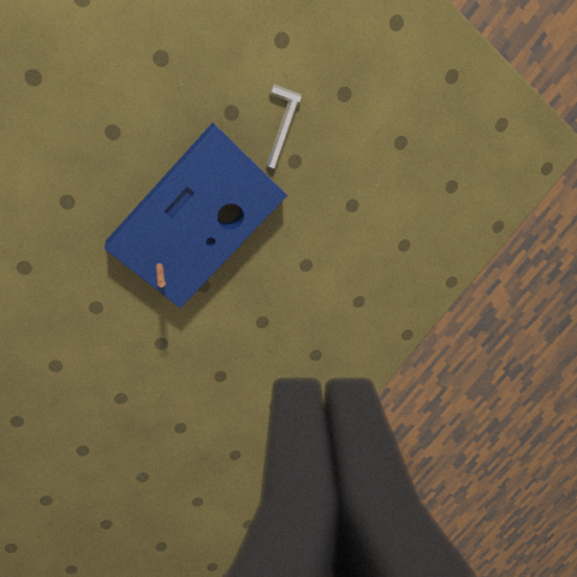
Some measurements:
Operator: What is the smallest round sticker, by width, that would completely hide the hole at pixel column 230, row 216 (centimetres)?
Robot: 2 cm
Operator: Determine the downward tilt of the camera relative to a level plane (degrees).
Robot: 64 deg
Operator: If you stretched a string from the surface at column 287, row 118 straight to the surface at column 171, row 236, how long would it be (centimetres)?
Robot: 11 cm
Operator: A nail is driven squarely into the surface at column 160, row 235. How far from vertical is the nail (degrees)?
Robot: 0 deg
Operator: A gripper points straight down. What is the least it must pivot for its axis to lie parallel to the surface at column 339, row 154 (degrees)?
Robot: 90 deg
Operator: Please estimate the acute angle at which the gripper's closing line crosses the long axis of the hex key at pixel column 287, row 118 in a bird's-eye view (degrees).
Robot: 70 deg
